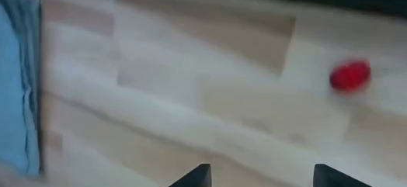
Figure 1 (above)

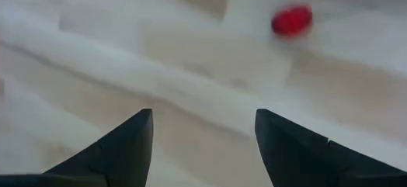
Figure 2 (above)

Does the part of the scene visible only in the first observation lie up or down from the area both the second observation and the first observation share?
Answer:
up
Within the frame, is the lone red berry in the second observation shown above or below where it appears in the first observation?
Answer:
above
